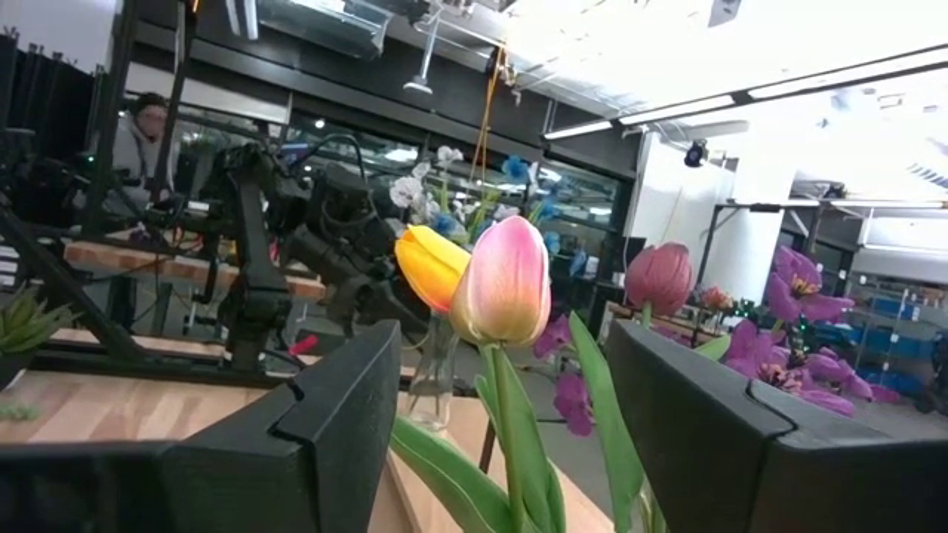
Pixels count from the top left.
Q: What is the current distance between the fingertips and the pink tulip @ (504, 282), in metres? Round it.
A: 0.06m
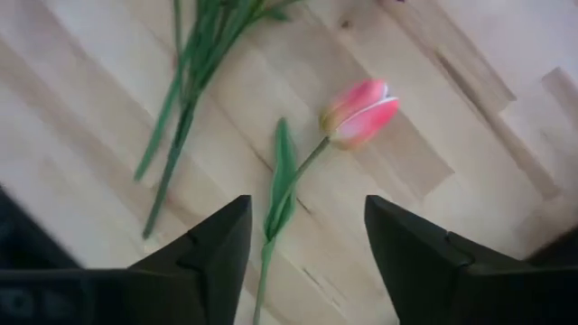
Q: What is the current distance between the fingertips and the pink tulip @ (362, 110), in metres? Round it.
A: 0.08m
